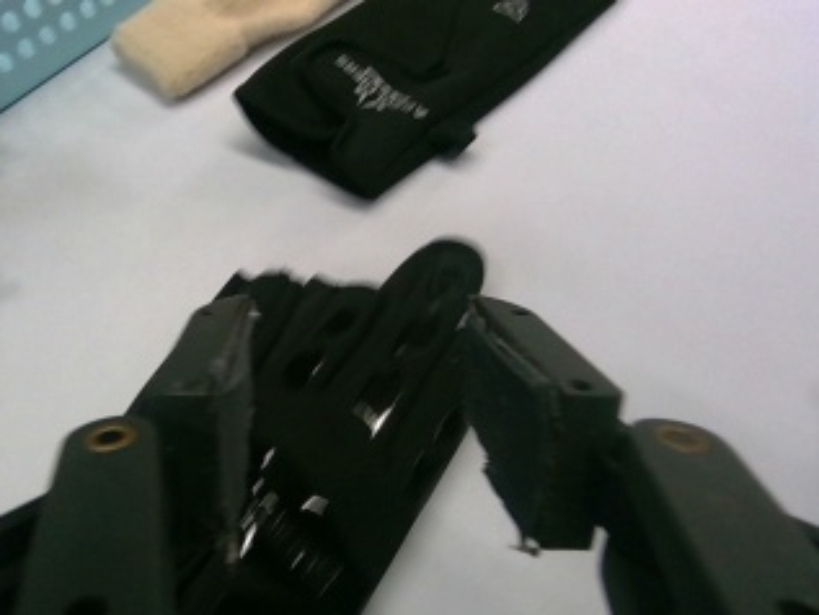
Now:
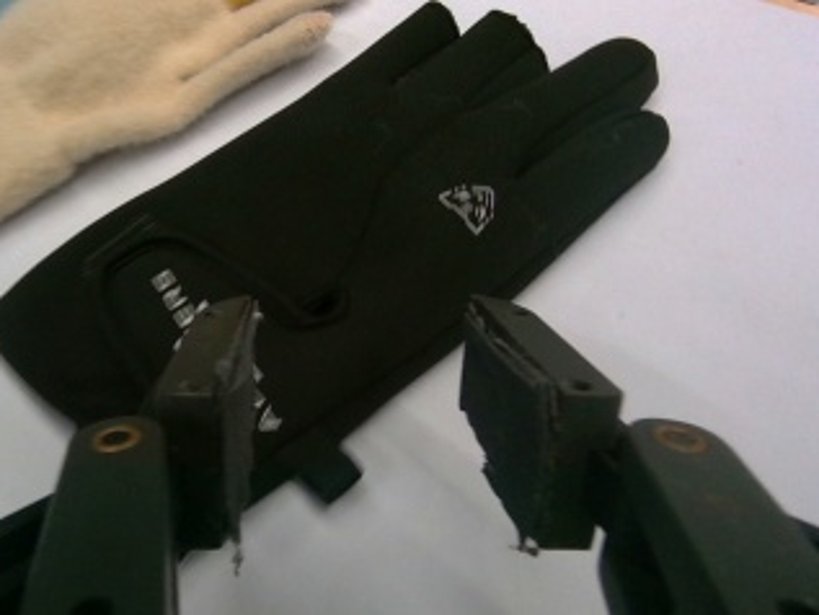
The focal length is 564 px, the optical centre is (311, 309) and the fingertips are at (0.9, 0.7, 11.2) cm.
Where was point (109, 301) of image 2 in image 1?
[311, 75]
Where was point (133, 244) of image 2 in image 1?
[320, 45]
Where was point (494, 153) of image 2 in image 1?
out of view
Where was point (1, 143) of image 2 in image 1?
[201, 34]
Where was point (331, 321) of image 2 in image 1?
[442, 74]
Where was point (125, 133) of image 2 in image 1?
[279, 22]
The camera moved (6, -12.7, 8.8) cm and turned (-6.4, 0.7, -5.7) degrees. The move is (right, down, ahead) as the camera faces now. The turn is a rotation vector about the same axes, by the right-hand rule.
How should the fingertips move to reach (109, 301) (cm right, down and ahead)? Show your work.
In image 1: (311, 75)
Lens distortion: small
With the camera's turn undone = (311, 75) rotated by (6.4, -0.7, 5.7) degrees = (332, -2)
Parallax in y = -2 − 301 = -303 px
Pixels from centre = -2 − 309 = -311 px
Depth = (focal length × move down − pixels from centre × move ahead) ÷ parallax = (564 × (-12.7) − (-311) × 8.8) ÷ (-303) = (-7162.8 − (-2736.8)) ÷ (-303) = -4426 ÷ (-303) = 14.6 cm
Right of the camera = (x − centre x) × depth ÷ focal length = (109 − 311) × 14.6 ÷ 564 = -5.2 cm
Down from the camera = (y − centre y) × depth ÷ focal length = (301 − 309) × 14.6 ÷ 564 = -0.2 cm
Offset = (right, down, depth) − fingertips = (-5.2, -0.2, 14.6) − (0.9, 0.7, 11.2) = (-6.1, -0.9, 3.4) cm
Would the fingertips close on that exact spot? no
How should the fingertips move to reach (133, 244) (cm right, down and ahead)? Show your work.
In image 1: (320, 45)
Lens distortion: small
With the camera's turn undone = (320, 45) rotated by (6.4, -0.7, 5.7) degrees = (345, -34)
Parallax in y = -34 − 244 = -278 px
Pixels from centre = -34 − 309 = -343 px
Depth = (focal length × move down − pixels from centre × move ahead) ÷ parallax = (564 × (-12.7) − (-343) × 8.8) ÷ (-278) = (-7162.8 − (-3018.4)) ÷ (-278) = -4144.4 ÷ (-278) = 14.9 cm
Right of the camera = (x − centre x) × depth ÷ focal length = (133 − 311) × 14.9 ÷ 564 = -4.7 cm
Down from the camera = (y − centre y) × depth ÷ focal length = (244 − 309) × 14.9 ÷ 564 = -1.7 cm
Offset = (right, down, depth) − fingertips = (-4.7, -1.7, 14.9) − (0.9, 0.7, 11.2) = (-5.6, -2.4, 3.7) cm
Would the fingertips close on that exact spot? no
